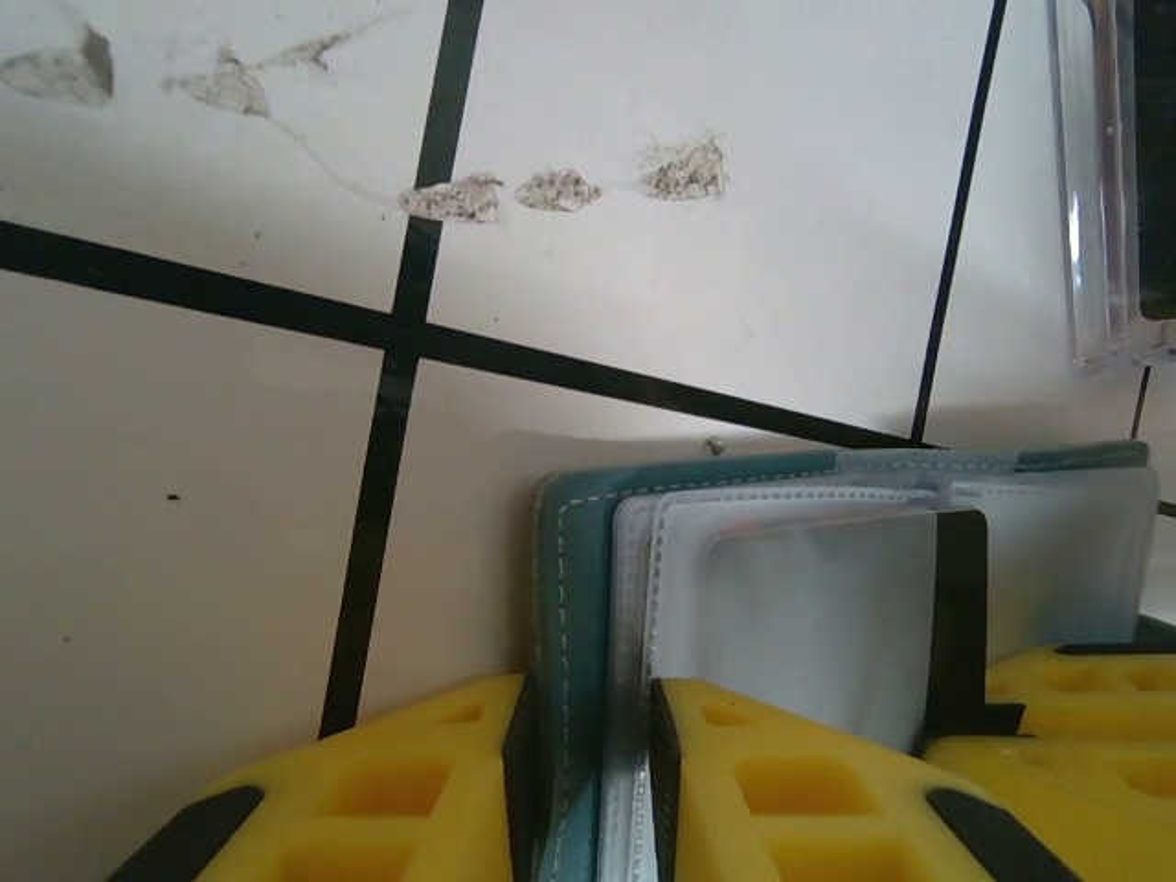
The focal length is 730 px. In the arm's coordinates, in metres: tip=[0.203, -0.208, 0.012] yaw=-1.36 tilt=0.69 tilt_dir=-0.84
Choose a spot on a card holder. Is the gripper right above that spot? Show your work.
Card holder: pixel (574, 554)
Where the gripper would land: (595, 709)
Offset right in the picture ≈ -0.005 m
Offset up in the picture ≈ 0.021 m
Picture right, in the arm's axes = (cos(yaw), sin(yaw)) = (cos(-1.36), sin(-1.36)) = (0.209, -0.978)
Picture up, in the arm's axes = (-sin(yaw), cos(yaw)) = (0.978, 0.209)
Move = offset right × picture right + offset up × picture up = -0.005 × (0.209, -0.978) + 0.021 × (0.978, 0.209) = (0.019, 0.009) m
Target = tip + move = (0.203, -0.208) + (0.019, 0.009) = (0.222, -0.199) m
Distance to move = √(0.019² + 0.009²) = 0.021 m
Lined up (within 0.02 m)? 0.021 ≥ 0.02, so no
